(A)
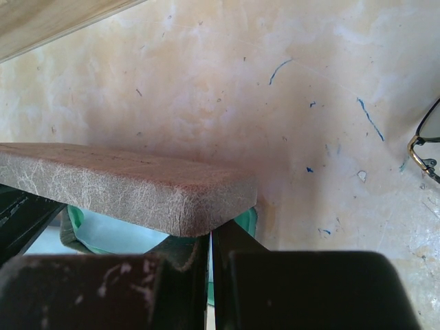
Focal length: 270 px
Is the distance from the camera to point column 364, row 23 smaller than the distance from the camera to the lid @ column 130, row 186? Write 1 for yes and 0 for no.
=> 0
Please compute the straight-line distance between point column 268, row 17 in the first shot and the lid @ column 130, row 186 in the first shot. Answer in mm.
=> 125
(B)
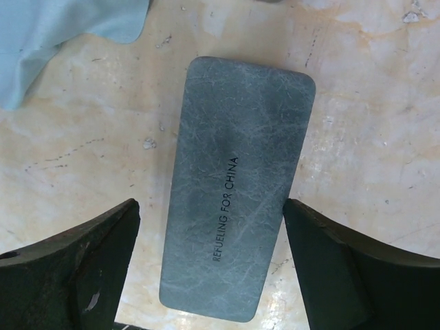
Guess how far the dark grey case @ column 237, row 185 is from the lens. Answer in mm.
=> 148
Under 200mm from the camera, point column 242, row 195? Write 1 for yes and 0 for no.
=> 1
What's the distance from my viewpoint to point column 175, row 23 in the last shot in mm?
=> 158
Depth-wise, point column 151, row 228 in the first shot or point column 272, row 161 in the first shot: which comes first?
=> point column 151, row 228 in the first shot
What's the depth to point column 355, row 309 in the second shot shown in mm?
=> 76
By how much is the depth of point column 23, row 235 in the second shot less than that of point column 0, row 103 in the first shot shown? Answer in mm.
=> 68
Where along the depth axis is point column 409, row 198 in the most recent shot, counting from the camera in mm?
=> 177
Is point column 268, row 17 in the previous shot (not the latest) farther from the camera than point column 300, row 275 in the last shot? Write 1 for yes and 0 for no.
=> 1
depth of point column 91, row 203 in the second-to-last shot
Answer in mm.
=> 104
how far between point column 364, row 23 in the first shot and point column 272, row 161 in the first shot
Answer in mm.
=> 84
